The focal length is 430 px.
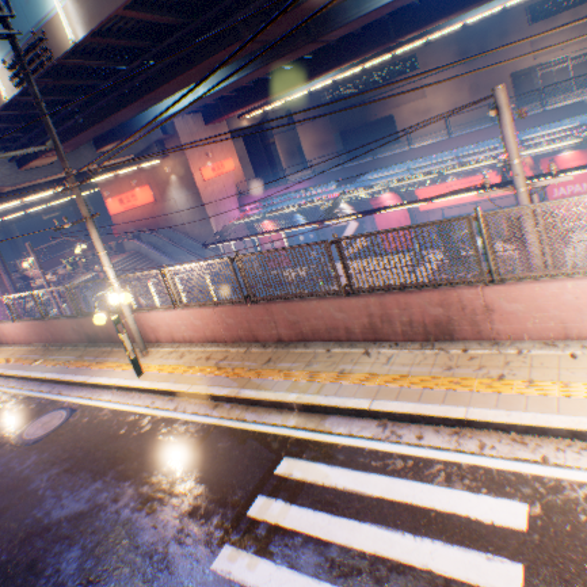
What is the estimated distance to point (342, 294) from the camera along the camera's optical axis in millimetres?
8793

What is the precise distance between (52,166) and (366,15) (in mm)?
19122

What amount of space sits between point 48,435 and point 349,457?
727cm

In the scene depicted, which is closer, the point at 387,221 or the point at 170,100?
the point at 170,100

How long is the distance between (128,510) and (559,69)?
51.0m

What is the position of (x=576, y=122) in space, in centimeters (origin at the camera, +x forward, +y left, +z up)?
(1933, -1180, 735)

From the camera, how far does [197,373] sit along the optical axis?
10.1 metres

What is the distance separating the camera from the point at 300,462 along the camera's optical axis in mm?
6819

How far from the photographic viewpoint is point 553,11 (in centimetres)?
3927

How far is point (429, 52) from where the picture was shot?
144 ft

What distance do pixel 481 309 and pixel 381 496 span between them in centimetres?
355

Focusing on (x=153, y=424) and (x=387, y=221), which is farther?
(x=387, y=221)

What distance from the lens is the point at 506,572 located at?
473 cm

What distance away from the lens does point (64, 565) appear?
618cm

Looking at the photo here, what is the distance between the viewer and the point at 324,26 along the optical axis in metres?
17.0

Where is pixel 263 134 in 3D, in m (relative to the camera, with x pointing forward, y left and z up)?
(43.98, 3.27, 16.79)

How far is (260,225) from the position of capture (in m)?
37.5

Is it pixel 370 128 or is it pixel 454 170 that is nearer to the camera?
pixel 454 170

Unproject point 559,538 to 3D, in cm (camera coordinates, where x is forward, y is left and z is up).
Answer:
(490, -253, -234)

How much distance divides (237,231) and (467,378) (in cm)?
3188

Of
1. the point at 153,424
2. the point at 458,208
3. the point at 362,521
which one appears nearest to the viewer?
the point at 362,521

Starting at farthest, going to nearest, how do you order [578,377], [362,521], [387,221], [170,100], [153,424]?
[387,221] > [170,100] > [153,424] > [578,377] > [362,521]

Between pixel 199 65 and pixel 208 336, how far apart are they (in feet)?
32.1
